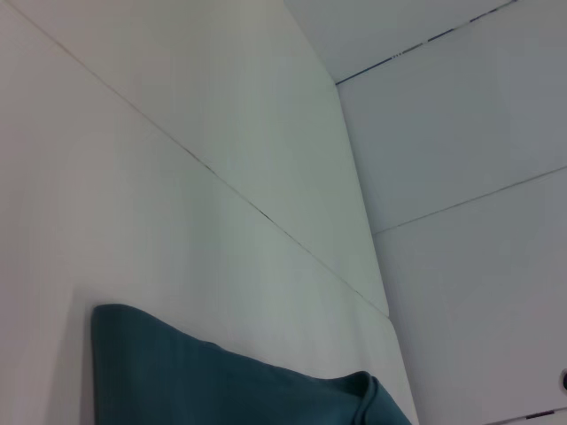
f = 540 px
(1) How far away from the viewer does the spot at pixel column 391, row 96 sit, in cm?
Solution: ~115.8 centimeters
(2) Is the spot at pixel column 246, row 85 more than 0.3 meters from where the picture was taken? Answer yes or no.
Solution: yes
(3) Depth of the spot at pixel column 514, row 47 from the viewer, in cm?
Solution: ~105.4 centimeters
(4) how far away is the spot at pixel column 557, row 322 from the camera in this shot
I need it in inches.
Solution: ~33.4 inches
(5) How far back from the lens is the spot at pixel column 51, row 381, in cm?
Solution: ~27.0 centimeters
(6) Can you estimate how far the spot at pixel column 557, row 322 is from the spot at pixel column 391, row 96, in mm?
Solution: ~558 millimeters
